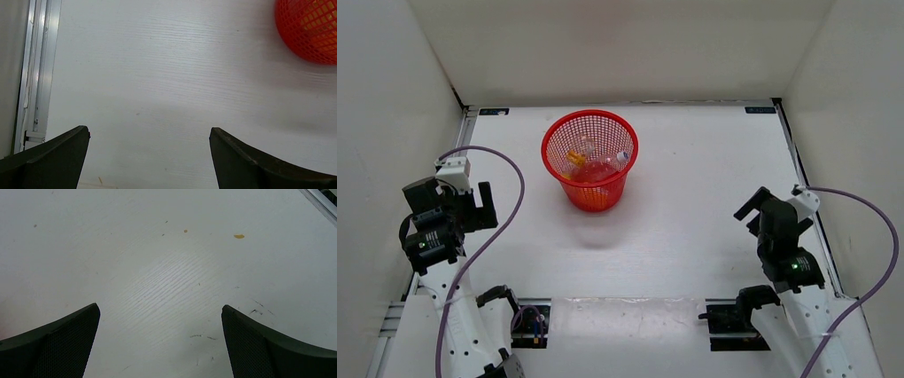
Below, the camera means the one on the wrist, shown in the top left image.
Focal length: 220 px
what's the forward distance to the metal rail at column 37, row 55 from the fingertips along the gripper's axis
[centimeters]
Approx. 24 centimeters.
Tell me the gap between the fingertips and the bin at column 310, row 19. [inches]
Estimated at 11 inches.
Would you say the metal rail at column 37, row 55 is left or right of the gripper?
From what I can see, left.
